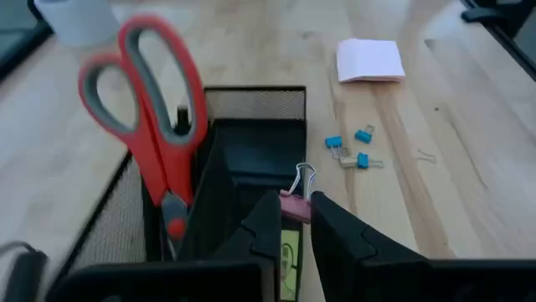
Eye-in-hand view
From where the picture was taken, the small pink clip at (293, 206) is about 4.0 inches away.
